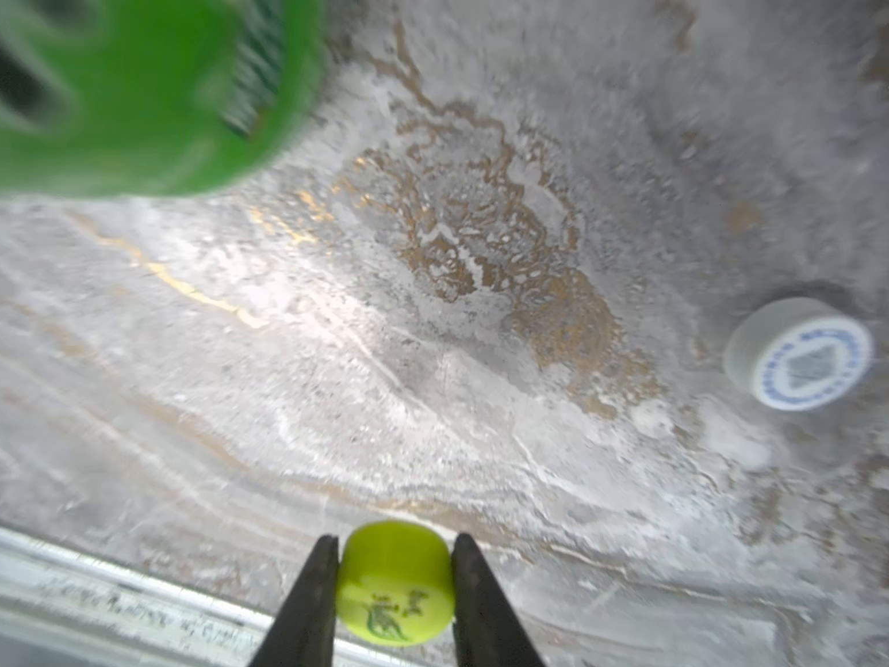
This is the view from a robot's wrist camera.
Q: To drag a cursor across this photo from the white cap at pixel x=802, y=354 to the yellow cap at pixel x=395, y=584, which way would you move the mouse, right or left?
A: left
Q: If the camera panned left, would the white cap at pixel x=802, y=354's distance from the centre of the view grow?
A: yes
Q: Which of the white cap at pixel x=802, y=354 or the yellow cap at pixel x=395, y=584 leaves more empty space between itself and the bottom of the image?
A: the white cap
